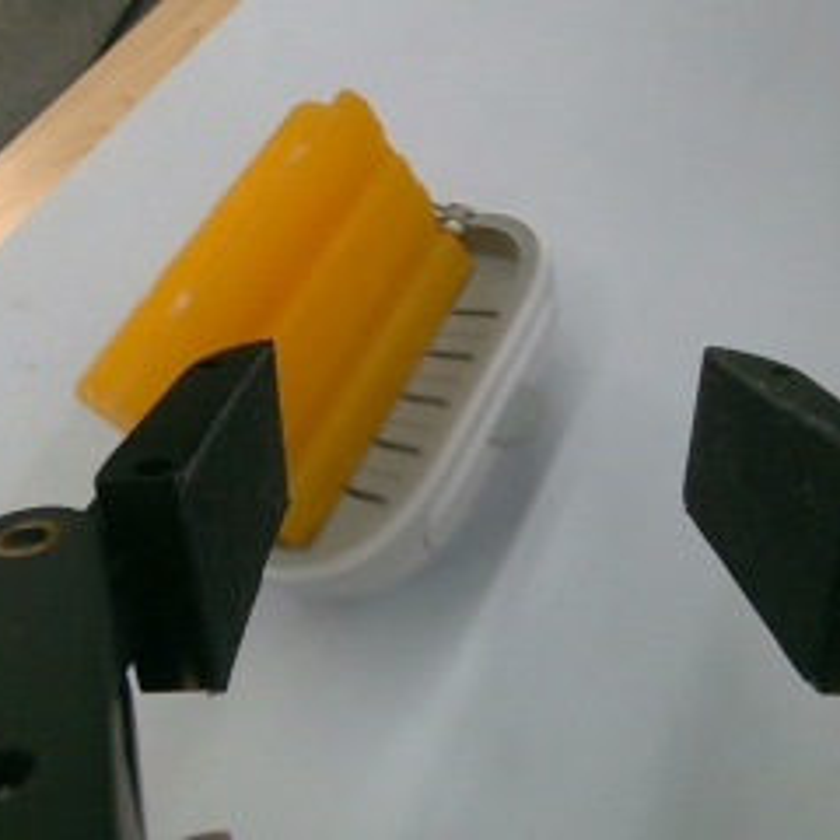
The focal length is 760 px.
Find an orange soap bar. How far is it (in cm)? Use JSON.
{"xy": [320, 267], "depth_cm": 20.1}
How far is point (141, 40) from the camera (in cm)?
40.0
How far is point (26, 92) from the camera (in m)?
1.34
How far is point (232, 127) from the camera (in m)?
0.34
